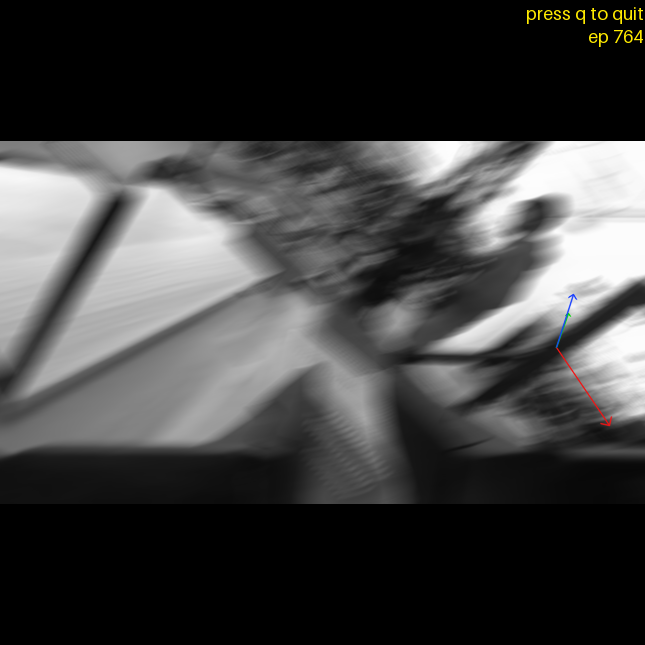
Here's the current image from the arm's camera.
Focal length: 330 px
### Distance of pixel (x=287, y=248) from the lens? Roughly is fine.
Approximately 27 inches

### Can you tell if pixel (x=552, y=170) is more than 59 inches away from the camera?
Yes

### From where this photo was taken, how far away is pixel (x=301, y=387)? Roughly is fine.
Approximately 3 inches

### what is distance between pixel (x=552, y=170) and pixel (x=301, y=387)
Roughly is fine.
Approximately 168 inches

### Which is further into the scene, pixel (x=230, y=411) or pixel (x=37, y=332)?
Pixel (x=230, y=411)

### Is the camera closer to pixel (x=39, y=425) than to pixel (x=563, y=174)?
Yes

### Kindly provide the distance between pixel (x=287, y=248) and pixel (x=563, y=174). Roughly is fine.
Approximately 151 inches

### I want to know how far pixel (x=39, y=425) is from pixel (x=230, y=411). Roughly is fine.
Approximately 6 inches

